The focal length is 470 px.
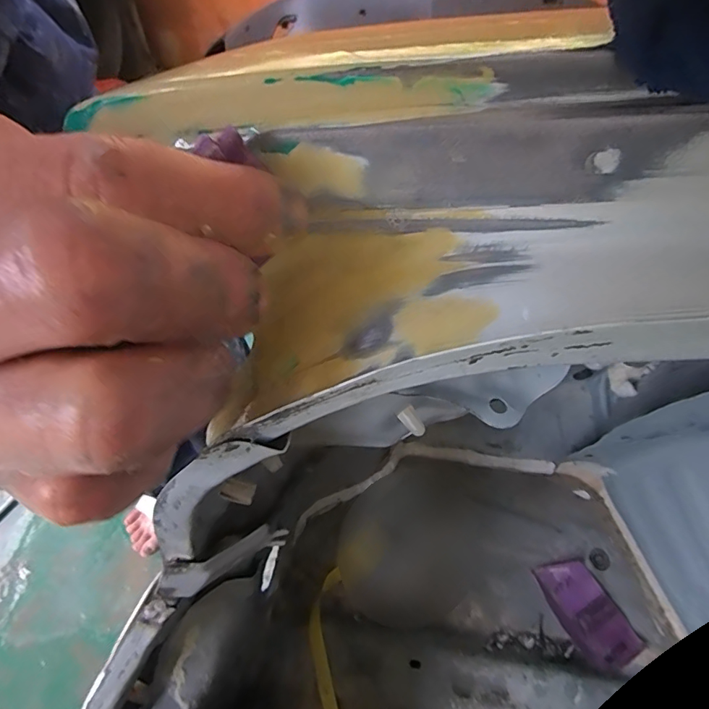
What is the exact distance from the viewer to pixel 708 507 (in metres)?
0.450

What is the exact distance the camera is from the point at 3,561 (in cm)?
96.2

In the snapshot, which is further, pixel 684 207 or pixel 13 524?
pixel 13 524

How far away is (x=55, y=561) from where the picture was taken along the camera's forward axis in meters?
0.973

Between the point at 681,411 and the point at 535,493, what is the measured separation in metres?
0.233

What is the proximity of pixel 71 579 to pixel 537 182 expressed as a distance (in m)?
1.162

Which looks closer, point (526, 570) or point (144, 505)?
point (526, 570)

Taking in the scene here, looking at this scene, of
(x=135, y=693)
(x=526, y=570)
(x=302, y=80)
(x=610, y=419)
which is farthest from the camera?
(x=610, y=419)

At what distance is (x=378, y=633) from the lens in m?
0.498

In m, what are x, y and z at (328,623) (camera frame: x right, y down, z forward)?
(-0.027, 0.284, 0.497)

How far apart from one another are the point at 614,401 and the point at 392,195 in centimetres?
59.8

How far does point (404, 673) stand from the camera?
48.2cm

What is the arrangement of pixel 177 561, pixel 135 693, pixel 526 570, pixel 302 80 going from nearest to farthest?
pixel 302 80
pixel 177 561
pixel 135 693
pixel 526 570

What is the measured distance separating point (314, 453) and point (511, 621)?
377mm

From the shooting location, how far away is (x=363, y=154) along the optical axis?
11.3 cm

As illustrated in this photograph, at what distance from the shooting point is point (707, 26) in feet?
0.247

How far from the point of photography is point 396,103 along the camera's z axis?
0.106 meters

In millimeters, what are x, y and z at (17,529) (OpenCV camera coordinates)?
(-713, 370, 999)

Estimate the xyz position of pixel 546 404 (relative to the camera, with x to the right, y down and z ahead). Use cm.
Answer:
(24.6, 6.4, 60.5)

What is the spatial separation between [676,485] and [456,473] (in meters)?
0.233

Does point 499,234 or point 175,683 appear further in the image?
point 175,683

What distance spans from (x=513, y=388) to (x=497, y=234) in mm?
110

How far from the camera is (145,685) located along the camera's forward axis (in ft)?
0.992
